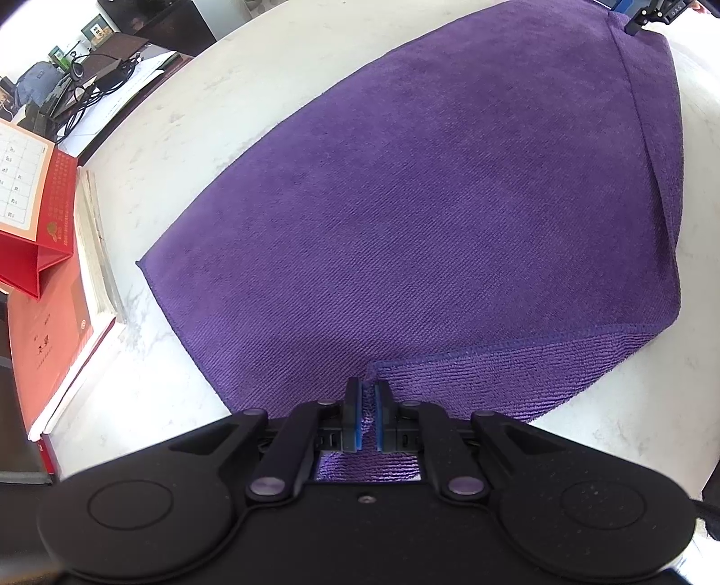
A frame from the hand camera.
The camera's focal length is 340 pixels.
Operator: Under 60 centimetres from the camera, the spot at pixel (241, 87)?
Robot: Yes.
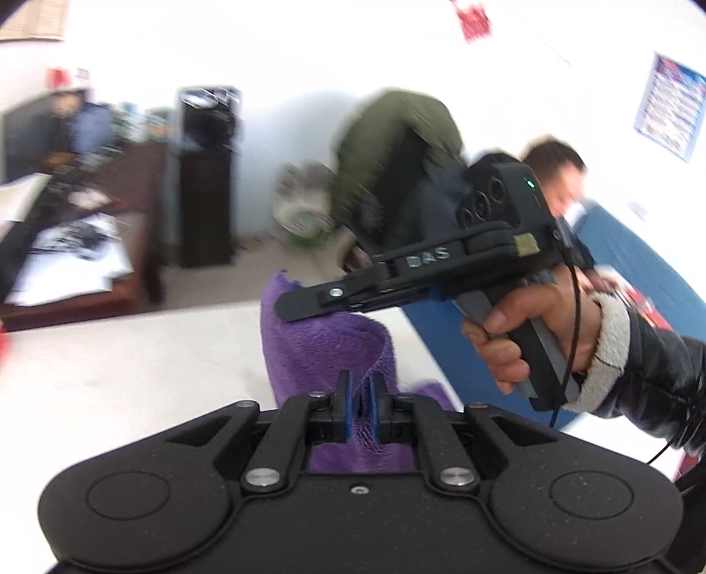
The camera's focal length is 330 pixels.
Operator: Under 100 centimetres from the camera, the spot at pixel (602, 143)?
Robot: No.
